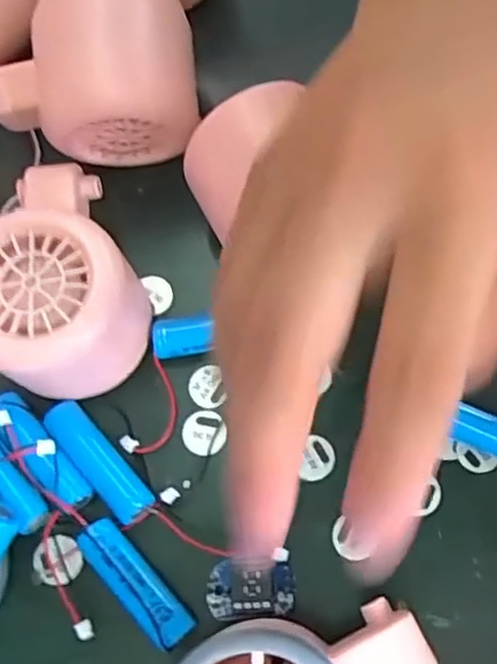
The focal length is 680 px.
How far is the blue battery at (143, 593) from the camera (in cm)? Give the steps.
Edge pixels: (86, 527), (182, 641)
Real size ≈ 5.1 cm
Apparent size = √((182 − 86)² + (641 − 527)²) = 149 px
Depth = focal length × real size ÷ apparent size = 680 × 5.1 ÷ 149 = 23.3 cm
